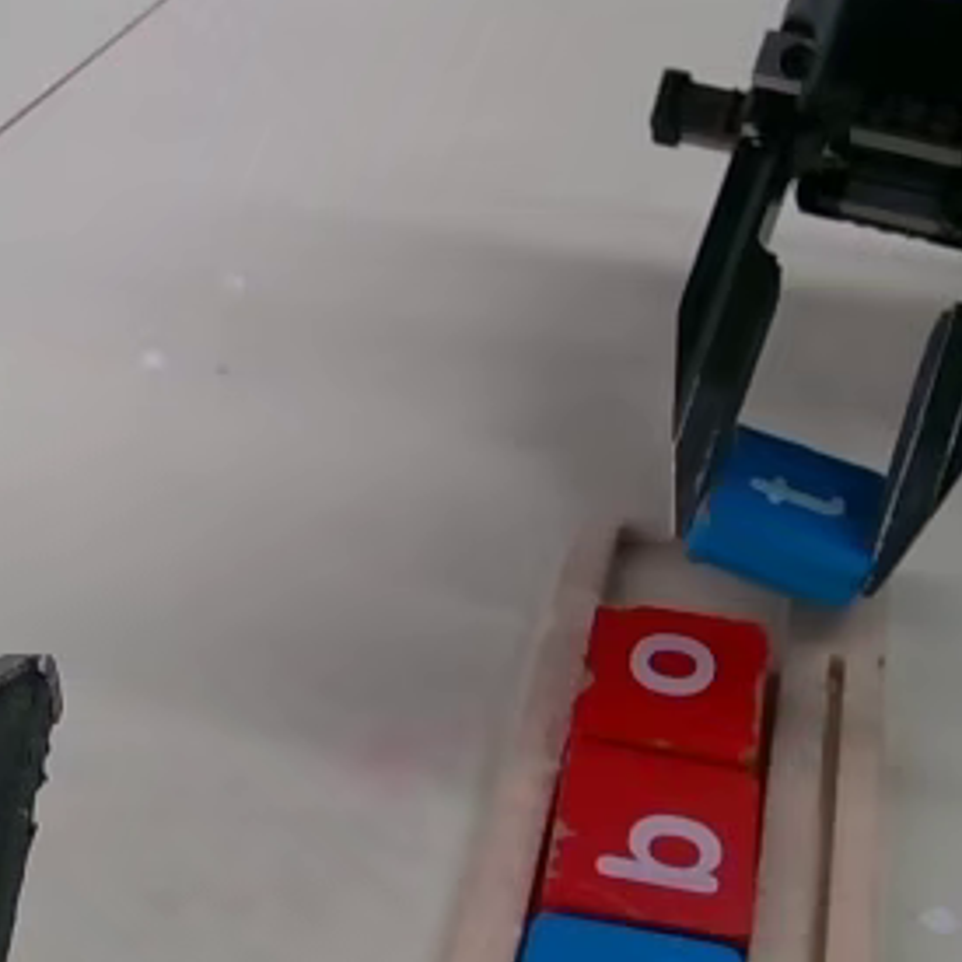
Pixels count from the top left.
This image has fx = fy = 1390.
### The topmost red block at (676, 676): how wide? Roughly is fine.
Around 3 cm.

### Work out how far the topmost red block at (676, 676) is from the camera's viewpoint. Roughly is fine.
Around 24 cm.

